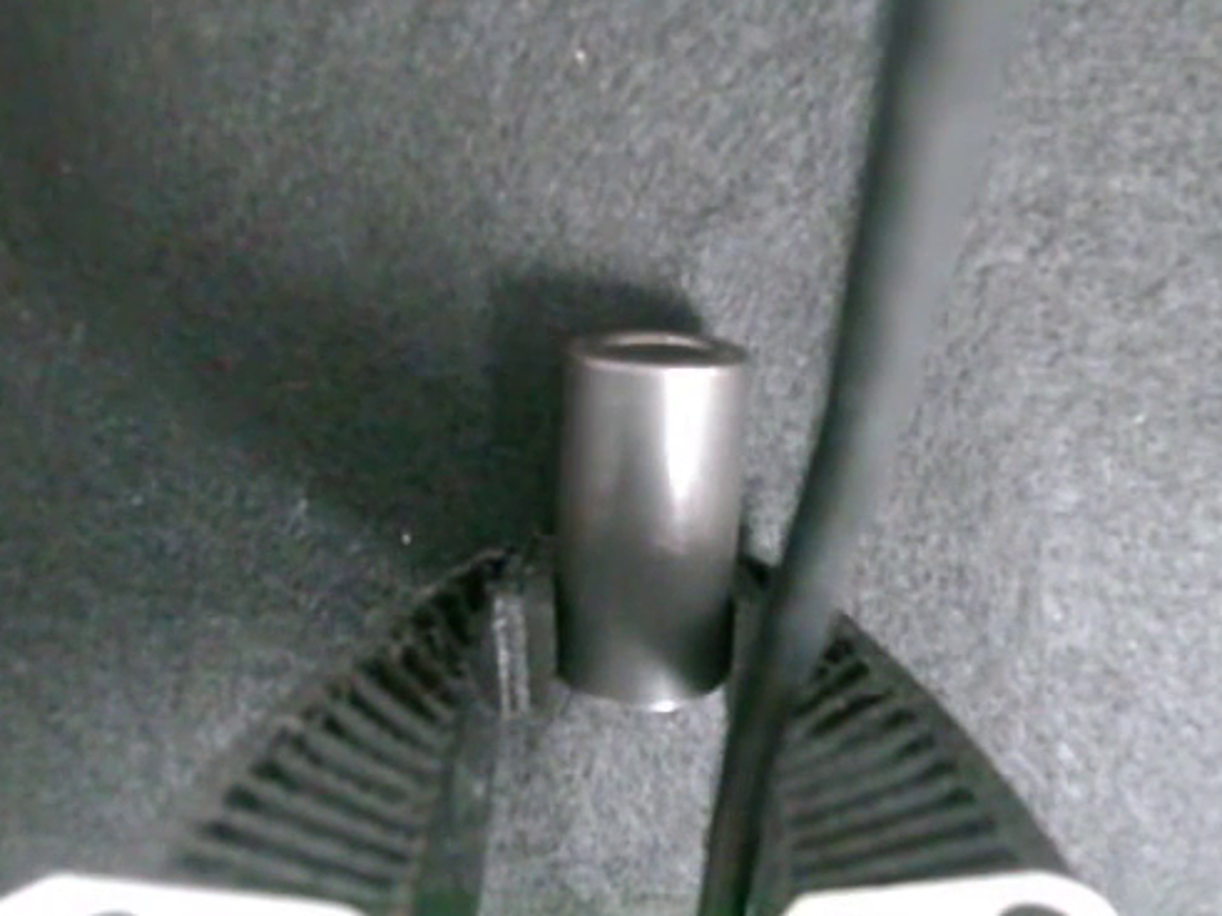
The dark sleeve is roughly 0.022 m across.
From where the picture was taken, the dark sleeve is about 0.128 m away.
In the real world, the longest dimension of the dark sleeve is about 0.044 m.
